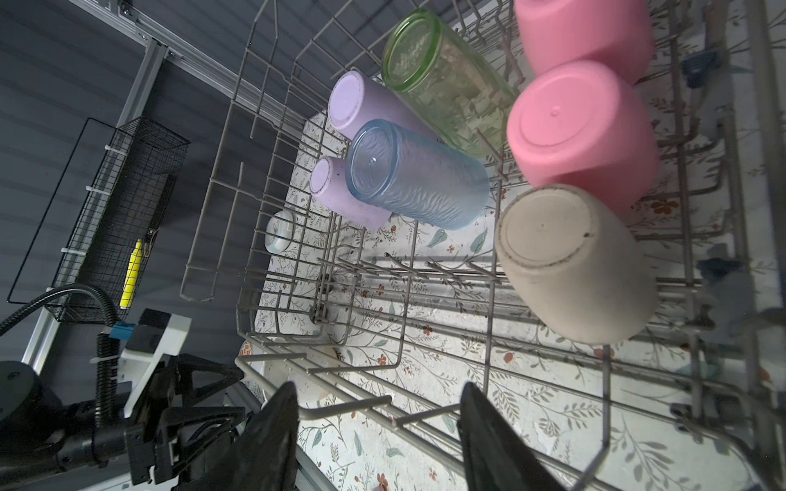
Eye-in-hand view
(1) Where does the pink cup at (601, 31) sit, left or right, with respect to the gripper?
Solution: That's right.
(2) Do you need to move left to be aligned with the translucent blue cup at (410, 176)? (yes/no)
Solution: No
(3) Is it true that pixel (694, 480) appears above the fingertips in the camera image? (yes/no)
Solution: No.
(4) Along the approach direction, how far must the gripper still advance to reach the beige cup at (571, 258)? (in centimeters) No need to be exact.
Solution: Still 5 centimeters.
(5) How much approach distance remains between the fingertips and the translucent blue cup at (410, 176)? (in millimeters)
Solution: Roughly 160 millimeters.
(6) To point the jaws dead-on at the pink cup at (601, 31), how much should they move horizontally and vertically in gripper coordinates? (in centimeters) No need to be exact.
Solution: Move 15 centimeters right and 12 centimeters up.
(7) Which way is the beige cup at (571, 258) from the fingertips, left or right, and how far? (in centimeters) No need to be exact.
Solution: For the beige cup at (571, 258): 10 centimeters right.
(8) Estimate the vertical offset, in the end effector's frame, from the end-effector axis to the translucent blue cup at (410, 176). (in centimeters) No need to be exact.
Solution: Move 3 centimeters up.
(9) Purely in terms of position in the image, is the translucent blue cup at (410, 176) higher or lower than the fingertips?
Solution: The translucent blue cup at (410, 176) is higher in the image.
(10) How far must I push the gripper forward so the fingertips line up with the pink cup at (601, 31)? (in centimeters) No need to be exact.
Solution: Something like 16 centimeters.
